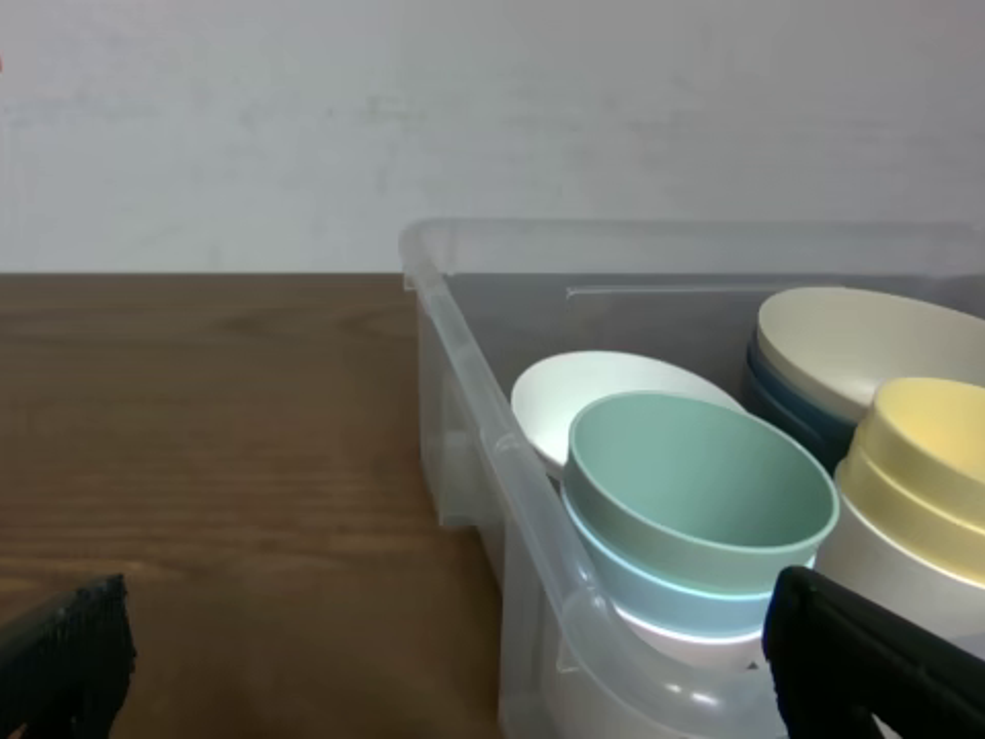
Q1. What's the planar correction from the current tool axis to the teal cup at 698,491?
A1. The sideways and vertical offset from the gripper's axis to the teal cup at 698,491 is 9.2 cm right and 6.7 cm down.

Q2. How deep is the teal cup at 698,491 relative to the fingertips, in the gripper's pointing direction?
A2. It's 11.8 cm.

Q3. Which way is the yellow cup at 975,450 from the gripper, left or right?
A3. Right.

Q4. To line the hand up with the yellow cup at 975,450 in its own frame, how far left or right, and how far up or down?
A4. The gripper should go 20.8 cm right and 6.7 cm down.

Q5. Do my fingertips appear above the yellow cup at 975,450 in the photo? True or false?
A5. False.

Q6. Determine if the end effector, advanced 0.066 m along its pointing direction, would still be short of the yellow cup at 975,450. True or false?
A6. True.

